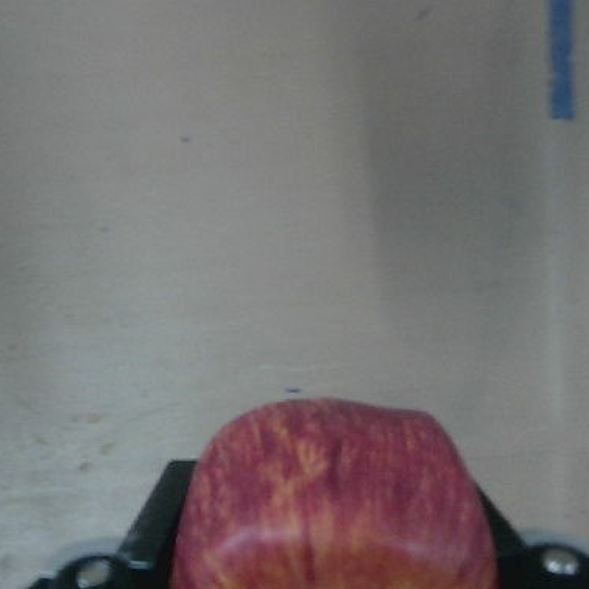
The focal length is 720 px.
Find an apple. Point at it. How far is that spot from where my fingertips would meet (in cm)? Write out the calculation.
Where the fingertips would meet: at (309, 496), depth ≈ 16.0 cm
Apple: at (323, 502), depth ≈ 11.8 cm
Forward = object depth - fingertip depth = 11.8 - 16.0 = -4.2 cm
Right of the fingertips ≈ -0.1 cm
Down from the fingertips ≈ -1.4 cm
Total distance = √(forward² + right² + down²) = √((-4.2)² + (-0.1)² + (-1.4)²) = 4.4 cm
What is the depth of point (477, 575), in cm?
11.5
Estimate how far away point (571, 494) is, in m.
0.31
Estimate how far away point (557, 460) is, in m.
0.31
